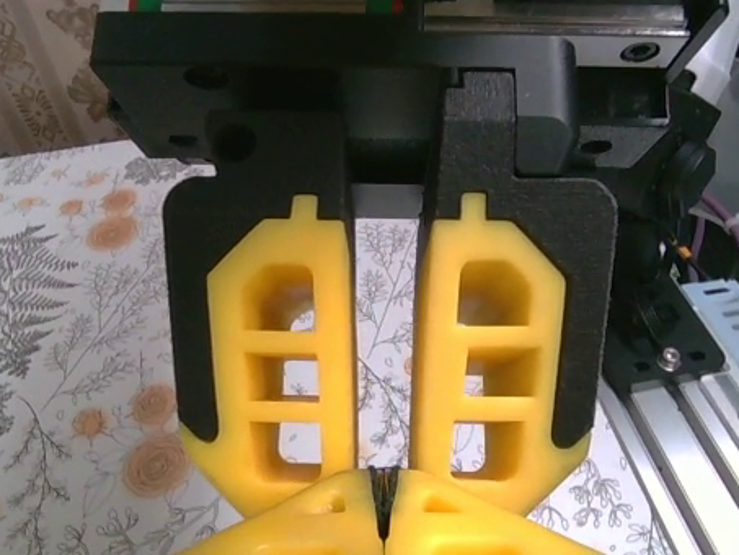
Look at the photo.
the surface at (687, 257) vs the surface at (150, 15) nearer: surface at (150, 15)
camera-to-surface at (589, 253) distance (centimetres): 9
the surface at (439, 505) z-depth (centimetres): 8
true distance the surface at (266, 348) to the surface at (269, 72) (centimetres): 4
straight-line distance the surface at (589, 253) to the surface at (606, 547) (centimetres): 27
